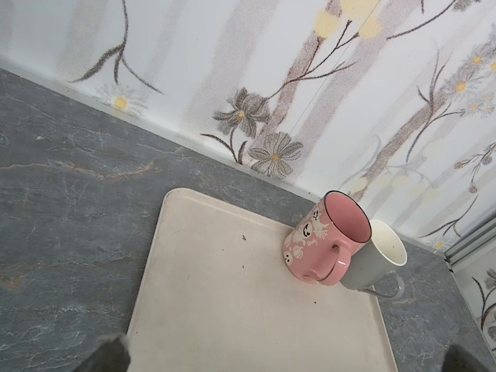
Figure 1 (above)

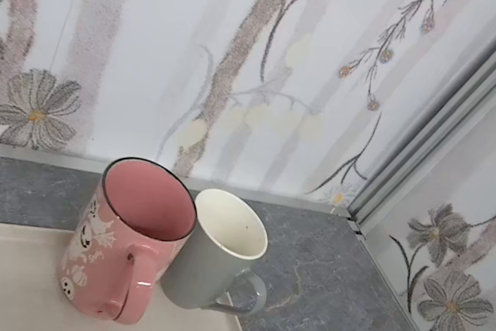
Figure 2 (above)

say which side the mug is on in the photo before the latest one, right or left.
right
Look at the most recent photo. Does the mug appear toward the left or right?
left
